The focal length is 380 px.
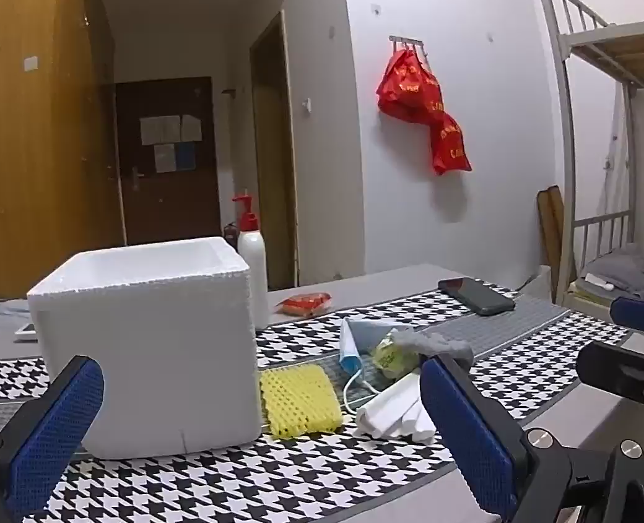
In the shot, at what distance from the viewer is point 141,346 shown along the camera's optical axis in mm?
271

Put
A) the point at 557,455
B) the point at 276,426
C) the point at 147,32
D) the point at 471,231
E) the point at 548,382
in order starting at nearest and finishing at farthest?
the point at 557,455
the point at 276,426
the point at 548,382
the point at 471,231
the point at 147,32

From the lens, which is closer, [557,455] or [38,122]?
[557,455]

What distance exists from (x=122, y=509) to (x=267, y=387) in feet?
0.66

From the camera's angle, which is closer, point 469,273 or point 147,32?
point 469,273

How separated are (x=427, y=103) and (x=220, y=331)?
1.55 metres

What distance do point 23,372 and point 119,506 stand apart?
302mm

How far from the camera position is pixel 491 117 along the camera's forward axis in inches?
73.95

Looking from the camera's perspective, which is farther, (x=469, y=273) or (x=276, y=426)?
(x=469, y=273)

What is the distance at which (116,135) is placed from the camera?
3.35m

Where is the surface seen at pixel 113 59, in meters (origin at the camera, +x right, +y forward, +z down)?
(-2.028, 3.007, -2.050)

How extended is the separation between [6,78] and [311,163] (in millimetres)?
1609

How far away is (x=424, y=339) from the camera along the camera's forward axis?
1.293ft

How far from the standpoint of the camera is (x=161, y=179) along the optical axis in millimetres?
3640

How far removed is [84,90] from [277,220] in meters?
1.79

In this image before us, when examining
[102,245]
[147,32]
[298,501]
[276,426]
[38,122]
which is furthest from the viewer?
[147,32]

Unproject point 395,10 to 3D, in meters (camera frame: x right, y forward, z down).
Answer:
(0.400, 1.521, -1.181)

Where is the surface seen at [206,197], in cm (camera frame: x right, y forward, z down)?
(-121.8, 388.0, -68.5)

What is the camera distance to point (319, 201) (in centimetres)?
204.8

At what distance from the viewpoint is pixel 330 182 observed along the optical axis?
1900mm

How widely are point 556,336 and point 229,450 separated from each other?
18.07 inches

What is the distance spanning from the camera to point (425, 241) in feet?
5.96

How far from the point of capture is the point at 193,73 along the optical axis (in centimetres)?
353.5
